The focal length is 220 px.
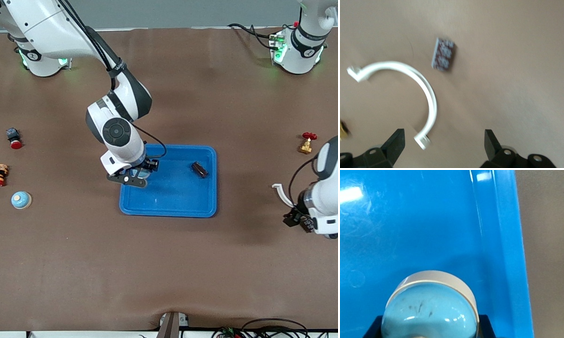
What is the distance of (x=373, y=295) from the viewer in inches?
7.62

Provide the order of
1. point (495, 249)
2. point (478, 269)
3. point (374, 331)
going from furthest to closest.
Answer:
point (478, 269)
point (495, 249)
point (374, 331)

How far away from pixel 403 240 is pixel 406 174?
2.06 inches

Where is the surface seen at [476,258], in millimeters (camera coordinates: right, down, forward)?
(20, 3, 181)

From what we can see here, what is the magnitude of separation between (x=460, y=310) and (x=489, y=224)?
0.223ft

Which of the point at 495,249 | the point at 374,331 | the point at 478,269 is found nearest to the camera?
the point at 374,331

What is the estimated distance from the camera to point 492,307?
0.192m

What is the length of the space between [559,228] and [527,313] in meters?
0.073

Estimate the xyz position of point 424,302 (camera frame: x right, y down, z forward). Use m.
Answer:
(-0.015, 0.026, 0.120)

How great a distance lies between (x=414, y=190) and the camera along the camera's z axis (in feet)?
0.549

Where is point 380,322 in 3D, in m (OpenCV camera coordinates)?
(-0.047, 0.045, 0.143)

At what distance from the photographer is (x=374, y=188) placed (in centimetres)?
16.8

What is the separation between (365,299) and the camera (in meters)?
0.195

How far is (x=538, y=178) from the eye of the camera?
0.548ft

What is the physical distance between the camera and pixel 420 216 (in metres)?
0.173

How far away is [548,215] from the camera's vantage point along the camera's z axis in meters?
0.175

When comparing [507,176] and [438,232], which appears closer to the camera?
[507,176]

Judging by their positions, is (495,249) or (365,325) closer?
(495,249)

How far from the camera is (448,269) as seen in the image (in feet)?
0.604

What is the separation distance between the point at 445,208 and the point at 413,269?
5.8cm

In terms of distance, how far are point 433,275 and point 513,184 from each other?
7.7 centimetres

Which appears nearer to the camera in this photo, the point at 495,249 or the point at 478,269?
the point at 495,249

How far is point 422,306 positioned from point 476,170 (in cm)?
10.3
